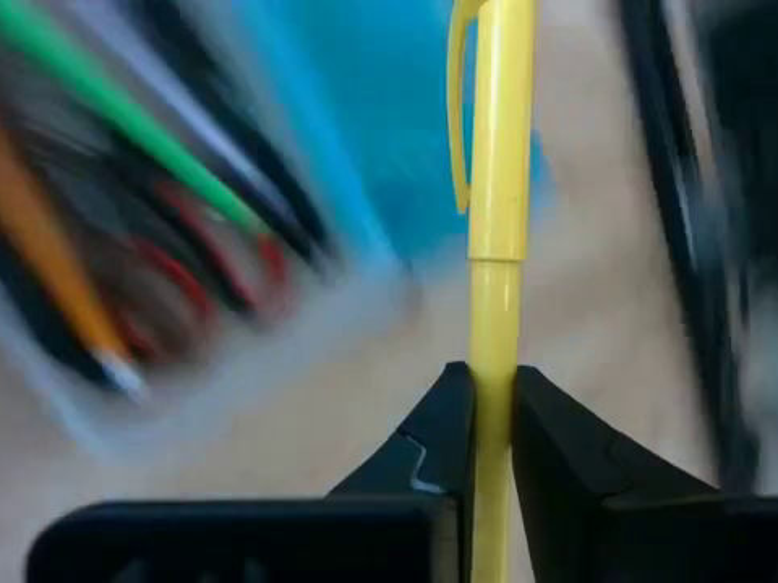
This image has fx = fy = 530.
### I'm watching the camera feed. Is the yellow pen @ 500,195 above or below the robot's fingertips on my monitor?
above

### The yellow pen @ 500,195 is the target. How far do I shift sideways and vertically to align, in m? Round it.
0.00 m right / 0.04 m up

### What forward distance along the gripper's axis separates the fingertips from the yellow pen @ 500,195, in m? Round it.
0.01 m

